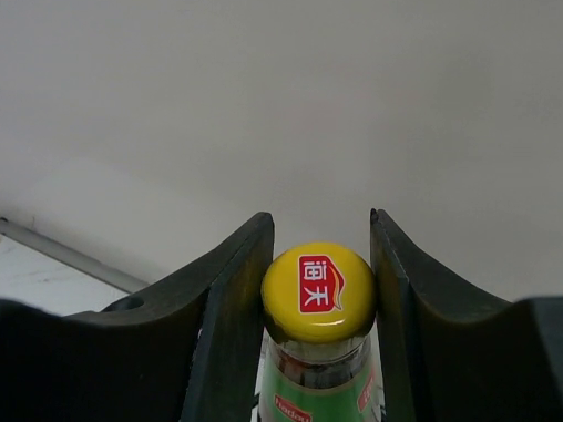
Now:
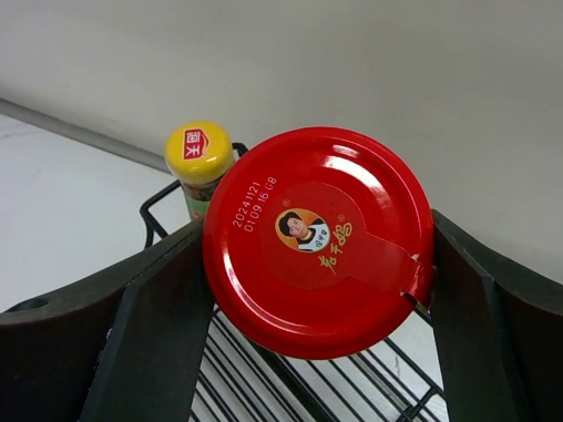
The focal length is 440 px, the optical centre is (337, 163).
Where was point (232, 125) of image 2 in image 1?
hidden
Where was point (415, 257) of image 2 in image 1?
moved
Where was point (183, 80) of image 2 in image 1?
hidden
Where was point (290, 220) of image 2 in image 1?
moved
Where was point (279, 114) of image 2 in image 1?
hidden
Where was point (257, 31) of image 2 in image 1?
[336, 203]
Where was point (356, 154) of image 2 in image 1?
moved
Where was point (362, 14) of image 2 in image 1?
[461, 197]
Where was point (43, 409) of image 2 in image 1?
on the gripper
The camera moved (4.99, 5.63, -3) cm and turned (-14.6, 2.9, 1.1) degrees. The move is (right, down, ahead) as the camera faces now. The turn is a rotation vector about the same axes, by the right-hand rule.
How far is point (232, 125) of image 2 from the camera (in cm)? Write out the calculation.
Same point in image 1: hidden, so can't triangulate
Depth by eye ≈ 50.8 cm
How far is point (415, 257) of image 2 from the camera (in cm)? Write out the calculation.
Same point in image 1: it moved, so can't triangulate
Depth by eye ≈ 11.8 cm
